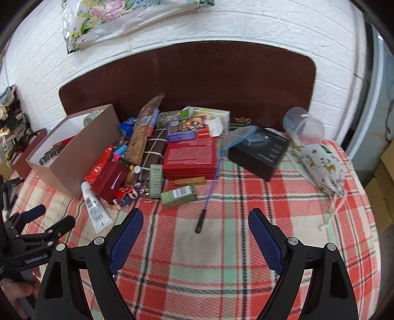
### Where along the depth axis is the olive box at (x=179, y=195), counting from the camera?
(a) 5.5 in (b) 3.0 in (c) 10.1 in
c

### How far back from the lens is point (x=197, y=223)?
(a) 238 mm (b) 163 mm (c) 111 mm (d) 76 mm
a

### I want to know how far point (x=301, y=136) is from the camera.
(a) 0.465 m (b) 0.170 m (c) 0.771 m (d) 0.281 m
d

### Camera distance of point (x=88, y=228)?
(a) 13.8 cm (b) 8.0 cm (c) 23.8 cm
c

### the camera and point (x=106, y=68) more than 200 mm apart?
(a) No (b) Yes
b

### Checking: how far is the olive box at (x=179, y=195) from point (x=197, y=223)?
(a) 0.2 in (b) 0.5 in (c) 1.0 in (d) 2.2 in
d

